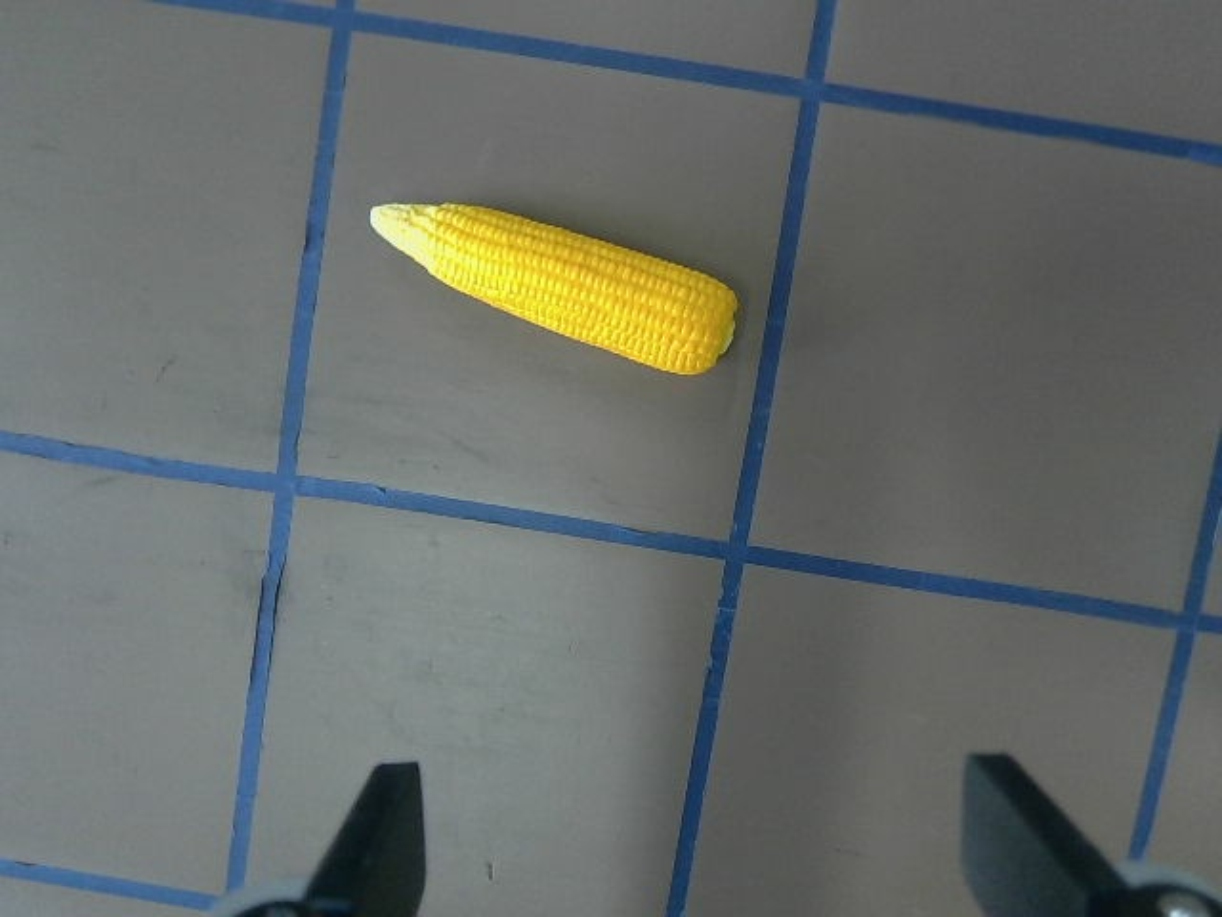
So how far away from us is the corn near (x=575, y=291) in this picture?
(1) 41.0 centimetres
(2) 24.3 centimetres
(1)
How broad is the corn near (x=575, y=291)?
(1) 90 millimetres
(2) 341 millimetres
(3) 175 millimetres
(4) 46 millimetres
(4)
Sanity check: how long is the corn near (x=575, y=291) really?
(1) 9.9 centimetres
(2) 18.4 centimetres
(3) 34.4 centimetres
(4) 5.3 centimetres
(2)
